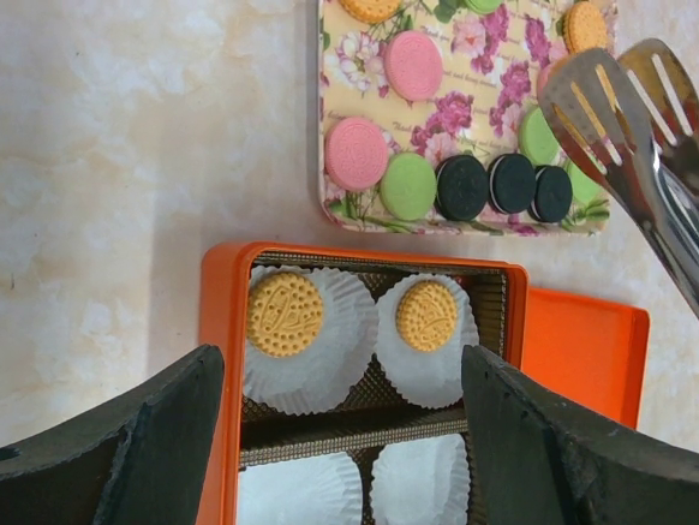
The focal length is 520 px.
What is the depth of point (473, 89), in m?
0.38
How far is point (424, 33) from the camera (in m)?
0.35
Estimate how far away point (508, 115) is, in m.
0.40
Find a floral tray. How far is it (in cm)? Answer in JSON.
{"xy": [495, 47], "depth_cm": 38.6}
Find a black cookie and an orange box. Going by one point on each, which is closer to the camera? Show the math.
Black cookie: pixel (464, 186), depth ≈ 36.3 cm
Orange box: pixel (231, 258), depth ≈ 25.0 cm
Comparison: 25.0 < 36.3
Closer to the camera: orange box
